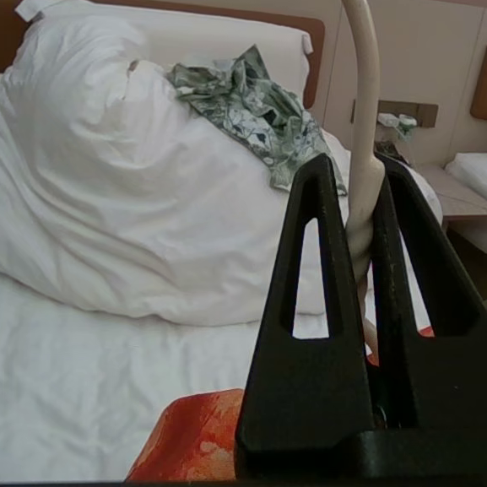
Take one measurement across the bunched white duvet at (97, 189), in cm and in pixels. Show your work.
True span ≈ 45.0 cm
Edges: (50, 297), (153, 63)
Apparent span = √((153 - 50)² + (297 - 63)²) = 256 px
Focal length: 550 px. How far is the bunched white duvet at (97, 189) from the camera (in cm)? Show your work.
Distance from the camera = focal length · true span / apparent span = 550 · 45.0 / 256 = 96.7 cm
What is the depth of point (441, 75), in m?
1.990
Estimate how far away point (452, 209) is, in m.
1.754
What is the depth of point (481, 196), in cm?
191.1
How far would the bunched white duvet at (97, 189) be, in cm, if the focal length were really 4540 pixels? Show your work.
Distance from the camera = focal length · true span / apparent span = 4540 · 45.0 / 256 = 798.0 cm
